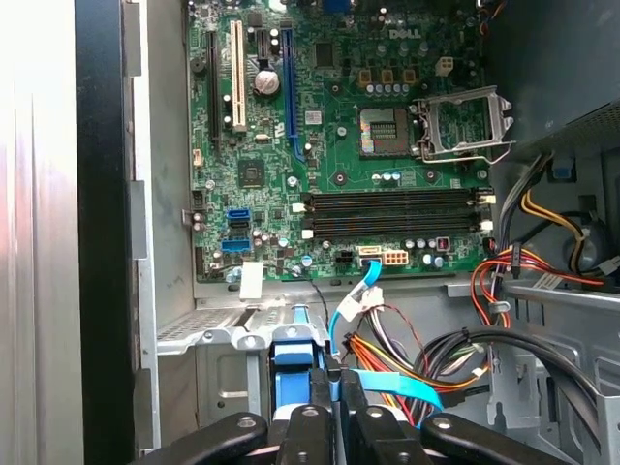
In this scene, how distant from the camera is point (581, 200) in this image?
0.330m

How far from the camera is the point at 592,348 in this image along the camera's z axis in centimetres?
21.5

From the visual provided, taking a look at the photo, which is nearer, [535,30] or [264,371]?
[264,371]

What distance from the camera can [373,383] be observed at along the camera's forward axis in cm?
15.4

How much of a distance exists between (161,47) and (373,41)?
0.170 m

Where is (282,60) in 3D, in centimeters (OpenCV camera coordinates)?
(-2.3, -14.6, 31.4)

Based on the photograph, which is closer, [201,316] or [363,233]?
[201,316]

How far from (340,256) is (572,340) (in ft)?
0.522

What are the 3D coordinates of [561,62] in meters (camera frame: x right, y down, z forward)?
(0.159, -0.111, 0.239)

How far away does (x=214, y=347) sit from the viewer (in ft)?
1.036

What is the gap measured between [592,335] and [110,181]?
0.851ft

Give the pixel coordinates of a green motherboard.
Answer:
(339,145)

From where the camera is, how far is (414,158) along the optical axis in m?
0.316

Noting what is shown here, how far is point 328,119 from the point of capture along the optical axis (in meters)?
0.315

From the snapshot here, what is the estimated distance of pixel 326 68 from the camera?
0.317 meters

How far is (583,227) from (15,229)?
1.582ft

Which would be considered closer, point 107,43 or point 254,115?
point 107,43

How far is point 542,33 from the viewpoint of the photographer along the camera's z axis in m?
0.254
